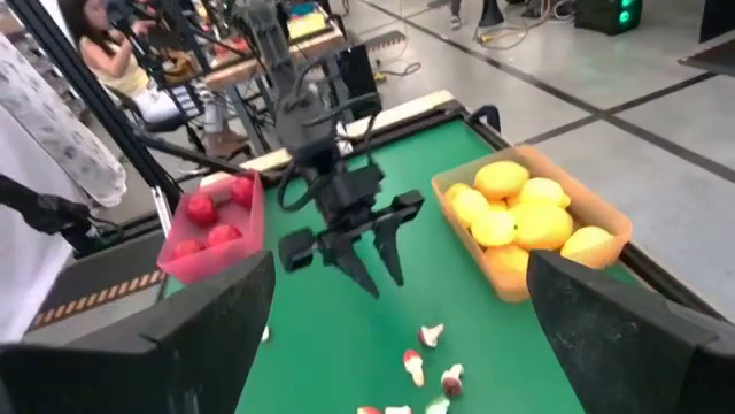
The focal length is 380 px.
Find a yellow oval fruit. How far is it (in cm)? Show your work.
Pixel: (501, 177)
Opposite edges: (474, 180), (526, 180)
Span in pixels = 526 - 474 = 52 px
True span ≈ 7.6 cm
Depth = focal length × true span / span in pixels = 380 × 7.6 / 52 = 55.5 cm
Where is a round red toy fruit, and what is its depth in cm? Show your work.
Pixel: (225, 231)
Opposite edges: (206, 239), (237, 229)
Span in pixels = √((237 - 206)² + (239 - 229)²) = 33 px
True span ≈ 5.9 cm
Depth = focal length × true span / span in pixels = 380 × 5.9 / 33 = 67.9 cm
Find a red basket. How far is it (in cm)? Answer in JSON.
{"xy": [200, 265], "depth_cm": 69.6}
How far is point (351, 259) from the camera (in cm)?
43.5
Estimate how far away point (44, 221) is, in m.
0.880
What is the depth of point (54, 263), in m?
2.880
